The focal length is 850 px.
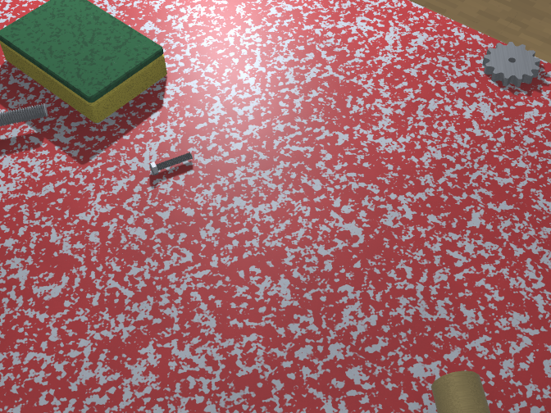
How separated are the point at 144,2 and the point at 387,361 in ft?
1.205

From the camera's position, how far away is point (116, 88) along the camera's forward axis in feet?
1.961

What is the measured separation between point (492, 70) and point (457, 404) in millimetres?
282

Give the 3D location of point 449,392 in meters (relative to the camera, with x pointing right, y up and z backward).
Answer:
(0.090, -0.096, -0.439)

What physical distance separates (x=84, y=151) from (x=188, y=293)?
142 mm

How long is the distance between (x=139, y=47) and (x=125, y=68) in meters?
0.023

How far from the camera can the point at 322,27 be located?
2.173 ft

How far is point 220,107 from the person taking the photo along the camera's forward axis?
0.610 m

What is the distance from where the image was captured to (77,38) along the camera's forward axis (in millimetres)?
622

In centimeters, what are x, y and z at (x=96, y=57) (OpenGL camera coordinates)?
(-12.6, 10.5, -60.8)

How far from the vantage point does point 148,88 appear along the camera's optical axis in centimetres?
62.5

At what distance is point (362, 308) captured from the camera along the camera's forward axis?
19.72 inches

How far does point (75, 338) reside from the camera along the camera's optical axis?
1.626 feet

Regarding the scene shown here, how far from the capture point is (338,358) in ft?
1.577

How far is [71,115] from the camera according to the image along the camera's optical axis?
2.000 ft

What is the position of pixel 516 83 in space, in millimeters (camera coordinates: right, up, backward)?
(174, 89, -612)

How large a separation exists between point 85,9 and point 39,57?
0.193 ft
